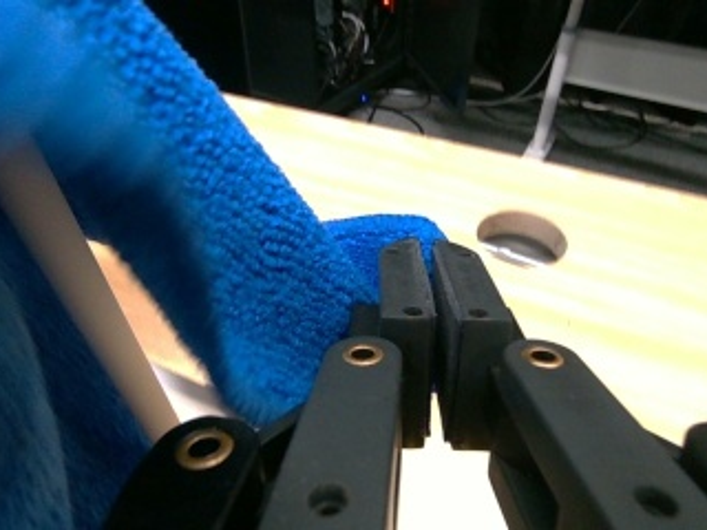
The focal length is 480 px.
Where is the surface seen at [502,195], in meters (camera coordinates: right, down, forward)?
(0.093, -0.043, 0.294)

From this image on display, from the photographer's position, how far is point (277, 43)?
143.0 centimetres

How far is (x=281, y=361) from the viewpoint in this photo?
98 millimetres

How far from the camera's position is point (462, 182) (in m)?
0.304

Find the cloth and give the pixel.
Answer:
(193, 210)

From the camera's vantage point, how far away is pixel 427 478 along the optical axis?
0.558ft

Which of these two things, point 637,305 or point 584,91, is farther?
point 584,91

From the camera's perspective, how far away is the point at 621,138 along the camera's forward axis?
1.573 meters

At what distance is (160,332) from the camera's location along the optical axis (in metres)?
0.227

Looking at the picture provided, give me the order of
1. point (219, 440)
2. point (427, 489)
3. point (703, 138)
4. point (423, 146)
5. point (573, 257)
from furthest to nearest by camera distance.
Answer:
point (703, 138) → point (423, 146) → point (573, 257) → point (427, 489) → point (219, 440)

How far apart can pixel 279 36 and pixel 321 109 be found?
241 millimetres

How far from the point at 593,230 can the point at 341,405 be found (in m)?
0.250

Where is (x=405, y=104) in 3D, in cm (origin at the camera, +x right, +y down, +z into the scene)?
(19.7, -60.1, 178.9)

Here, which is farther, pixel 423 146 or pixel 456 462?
pixel 423 146

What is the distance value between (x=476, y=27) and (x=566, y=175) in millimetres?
1148

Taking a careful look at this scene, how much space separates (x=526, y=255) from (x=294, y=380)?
189mm

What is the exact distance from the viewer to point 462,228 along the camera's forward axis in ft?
0.887

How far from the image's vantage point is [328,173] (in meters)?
0.318
